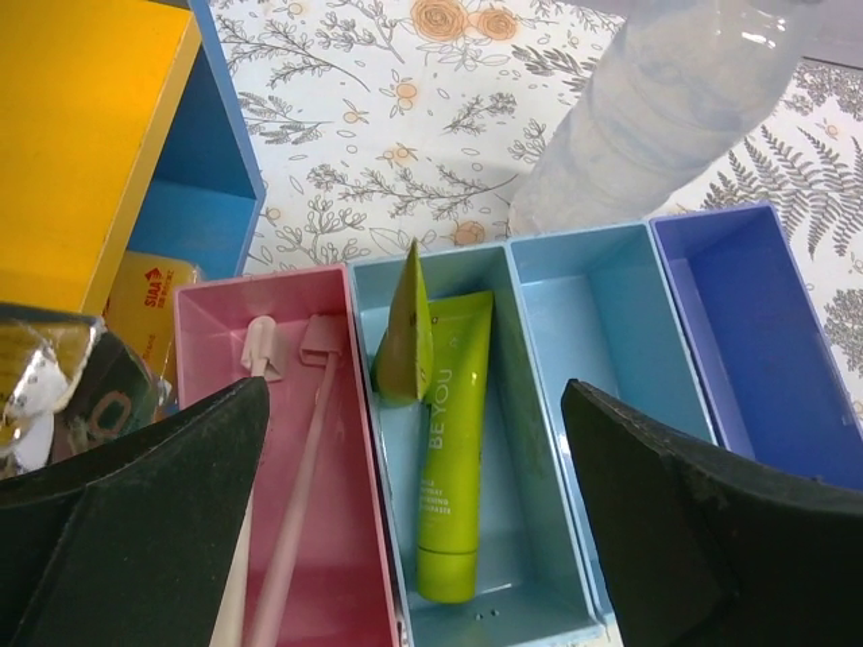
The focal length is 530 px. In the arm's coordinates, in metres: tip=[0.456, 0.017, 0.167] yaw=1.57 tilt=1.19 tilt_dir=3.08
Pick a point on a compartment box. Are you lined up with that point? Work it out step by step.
Compartment box: pixel (595, 337)
Where the gripper would land, going straight down: (386, 432)
Error right in the picture ≈ 0.125 m
Error up in the picture ≈ 0.061 m
Picture right, in the arm's axes = (cos(yaw), sin(yaw)) = (cos(1.57), sin(1.57)) = (0.001, 1.000)
Picture up, in the arm's axes = (-sin(yaw), cos(yaw)) = (-1.000, 0.001)
Move = error right × picture right + error up × picture up = 0.125 × (0.001, 1.000) + 0.061 × (-1.000, 0.001) = (-0.061, 0.125) m
Goal = tip + move = (0.456, 0.017) + (-0.061, 0.125) = (0.395, 0.142) m
Length of the move = √((-0.061)² + 0.125²) = 0.139 m
Lined up (within 0.02 m)? 0.139 ≥ 0.02, so no
